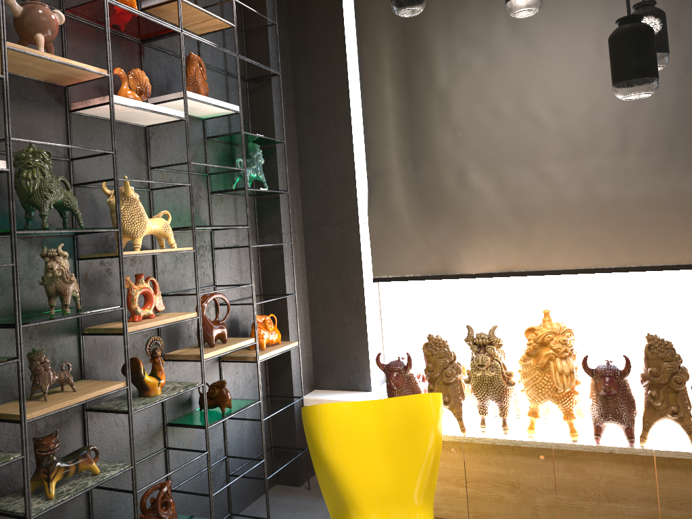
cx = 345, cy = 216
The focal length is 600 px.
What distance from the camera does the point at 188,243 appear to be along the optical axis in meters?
3.40

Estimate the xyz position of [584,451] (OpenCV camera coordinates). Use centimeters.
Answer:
(117, 115, 293)

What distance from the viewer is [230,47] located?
156 inches

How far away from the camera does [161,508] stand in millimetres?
2740

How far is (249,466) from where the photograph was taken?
3.76 metres

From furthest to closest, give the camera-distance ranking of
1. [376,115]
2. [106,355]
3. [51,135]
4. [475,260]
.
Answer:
[376,115] > [475,260] > [106,355] > [51,135]

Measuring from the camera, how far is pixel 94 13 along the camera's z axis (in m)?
2.80

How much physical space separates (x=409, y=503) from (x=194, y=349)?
53.8 inches

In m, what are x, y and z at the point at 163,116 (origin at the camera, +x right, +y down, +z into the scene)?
(-0.91, -0.49, 2.97)

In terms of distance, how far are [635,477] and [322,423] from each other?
153 centimetres

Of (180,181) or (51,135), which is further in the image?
(180,181)

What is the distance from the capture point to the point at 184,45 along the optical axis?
11.5 feet

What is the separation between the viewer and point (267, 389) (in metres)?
4.01

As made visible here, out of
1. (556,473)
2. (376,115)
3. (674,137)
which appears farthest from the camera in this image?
(376,115)

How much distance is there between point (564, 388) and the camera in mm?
2890

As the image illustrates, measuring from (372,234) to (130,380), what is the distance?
1.94m

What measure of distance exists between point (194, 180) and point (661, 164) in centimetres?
265

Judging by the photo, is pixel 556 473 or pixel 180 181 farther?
pixel 180 181

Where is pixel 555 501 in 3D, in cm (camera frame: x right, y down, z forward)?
(105, 143, 298)

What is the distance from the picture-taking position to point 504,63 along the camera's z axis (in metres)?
3.70

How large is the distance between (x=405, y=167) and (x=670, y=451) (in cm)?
217

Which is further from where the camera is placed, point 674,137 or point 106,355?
point 674,137

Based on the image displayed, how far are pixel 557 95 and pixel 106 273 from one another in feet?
8.85
